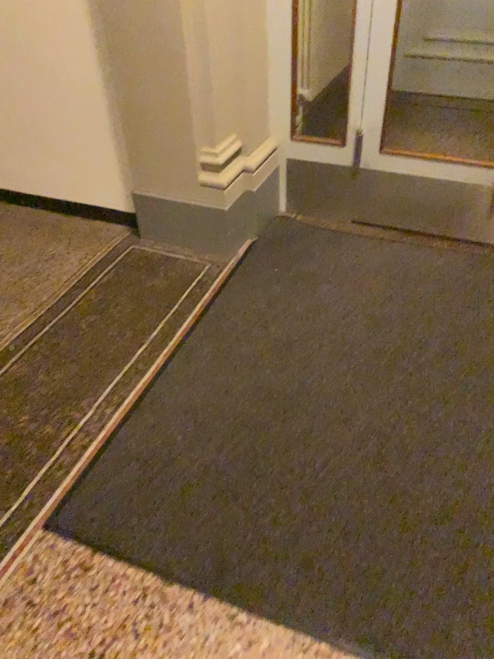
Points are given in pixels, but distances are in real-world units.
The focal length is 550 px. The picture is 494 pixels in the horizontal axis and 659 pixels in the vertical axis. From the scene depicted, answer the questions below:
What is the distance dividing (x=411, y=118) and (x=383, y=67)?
6.58 ft

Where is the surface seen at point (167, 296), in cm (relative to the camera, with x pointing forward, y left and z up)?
(254, 37, 12)

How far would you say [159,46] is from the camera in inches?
89.1

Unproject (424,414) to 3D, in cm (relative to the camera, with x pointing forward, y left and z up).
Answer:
(195, -64, -33)

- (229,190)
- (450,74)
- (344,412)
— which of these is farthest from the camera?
(450,74)

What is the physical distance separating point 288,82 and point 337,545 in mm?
2141

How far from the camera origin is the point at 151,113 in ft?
8.00

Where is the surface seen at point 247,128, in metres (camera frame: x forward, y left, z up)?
(2.65, -0.01, 0.94)

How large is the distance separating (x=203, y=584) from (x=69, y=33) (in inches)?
92.8

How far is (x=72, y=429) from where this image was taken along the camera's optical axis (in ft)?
6.41

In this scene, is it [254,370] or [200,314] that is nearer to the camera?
[254,370]

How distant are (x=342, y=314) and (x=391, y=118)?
2562mm

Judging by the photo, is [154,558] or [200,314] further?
[200,314]

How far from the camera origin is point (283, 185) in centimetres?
301

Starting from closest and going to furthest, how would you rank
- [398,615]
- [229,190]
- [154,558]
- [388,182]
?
1. [398,615]
2. [154,558]
3. [229,190]
4. [388,182]

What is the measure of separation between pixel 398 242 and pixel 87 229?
1.69m

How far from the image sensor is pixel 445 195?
8.95ft

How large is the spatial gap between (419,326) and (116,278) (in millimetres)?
1434

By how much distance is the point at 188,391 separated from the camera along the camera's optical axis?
207 cm

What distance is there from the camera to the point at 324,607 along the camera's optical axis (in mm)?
1457

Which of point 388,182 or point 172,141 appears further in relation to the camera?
point 388,182

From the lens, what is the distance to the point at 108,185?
288 centimetres

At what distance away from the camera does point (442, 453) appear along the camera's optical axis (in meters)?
1.82
